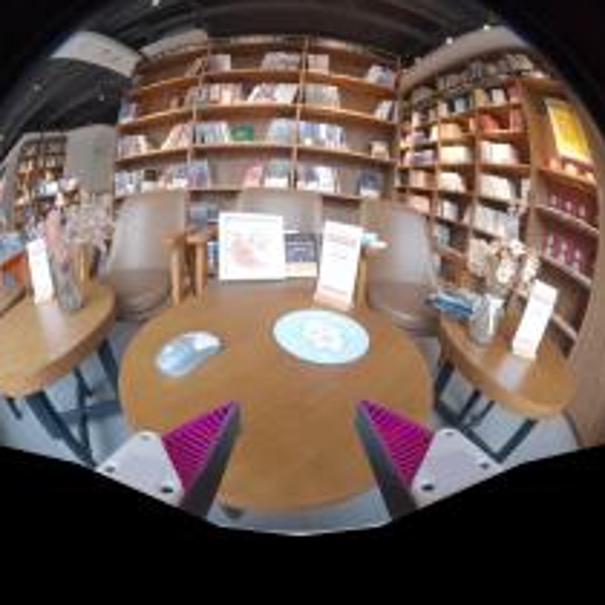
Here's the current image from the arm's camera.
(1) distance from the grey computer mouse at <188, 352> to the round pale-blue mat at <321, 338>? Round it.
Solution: 26 cm
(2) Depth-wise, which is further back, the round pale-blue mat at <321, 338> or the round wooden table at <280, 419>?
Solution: The round pale-blue mat
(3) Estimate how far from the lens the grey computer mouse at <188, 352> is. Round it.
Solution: 37 cm
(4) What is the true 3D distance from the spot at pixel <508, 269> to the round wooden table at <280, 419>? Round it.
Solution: 53 cm
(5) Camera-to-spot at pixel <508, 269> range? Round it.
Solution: 40 cm
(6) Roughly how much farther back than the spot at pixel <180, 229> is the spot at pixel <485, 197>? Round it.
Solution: 68 cm
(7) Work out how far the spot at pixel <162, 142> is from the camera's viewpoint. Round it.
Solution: 172 cm
